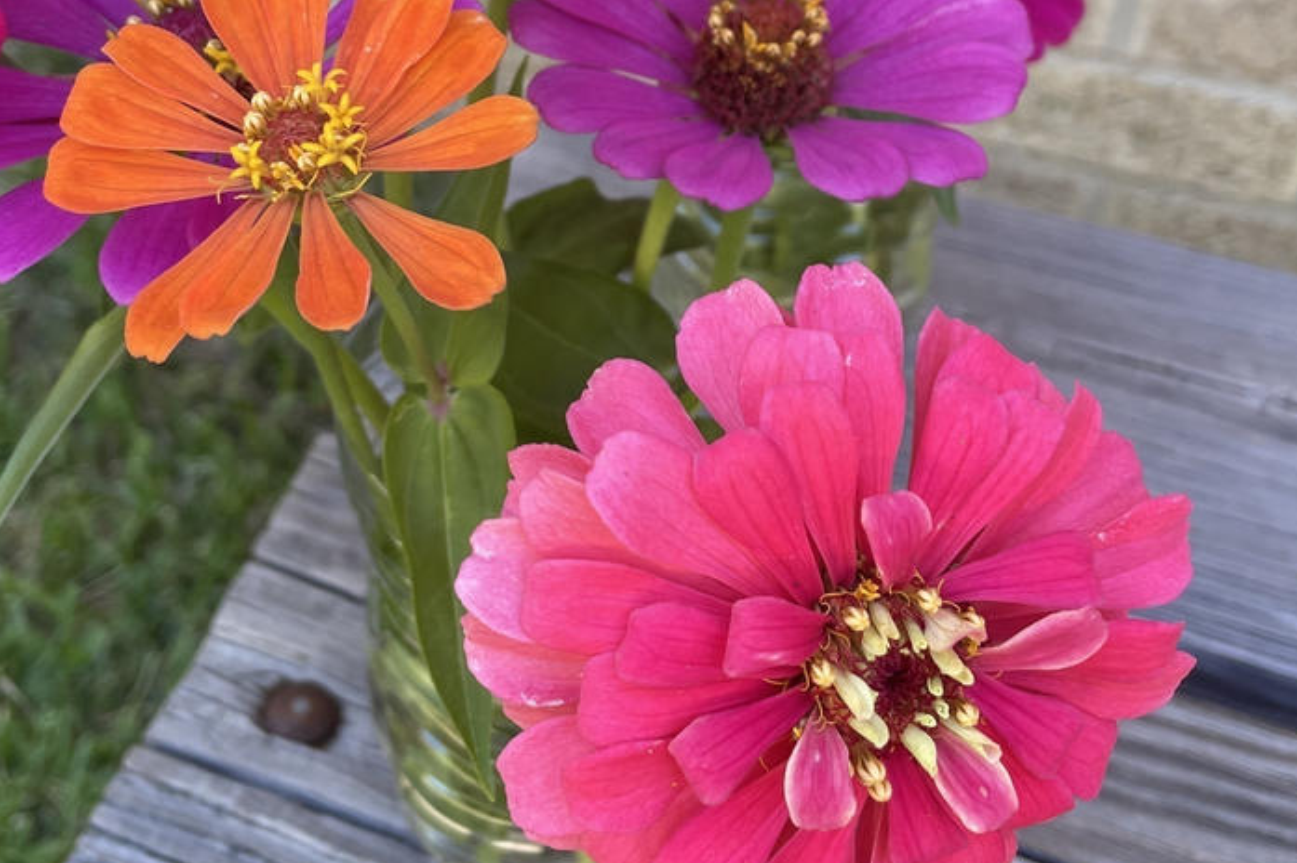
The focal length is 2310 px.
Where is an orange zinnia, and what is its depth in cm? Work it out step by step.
Pixel: (294, 134)
Edge pixels: (45, 194), (518, 95)
Apparent span = sqrt((518 - 45)^2 + (194 - 95)^2) = 483 px
Real span ≈ 7.0 cm
Depth = focal length * real span / apparent span = 2310 * 7.0 / 483 = 33.5 cm
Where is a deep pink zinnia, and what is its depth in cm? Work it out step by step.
Pixel: (819, 624)
Edge pixels: (512, 808), (1123, 439)
Apparent span = sqrt((1123 - 512)^2 + (808 - 439)^2) = 714 px
Real span ≈ 10.1 cm
Depth = focal length * real span / apparent span = 2310 * 10.1 / 714 = 32.7 cm
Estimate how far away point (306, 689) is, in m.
0.53
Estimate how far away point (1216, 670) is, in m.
0.55
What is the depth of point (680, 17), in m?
0.41
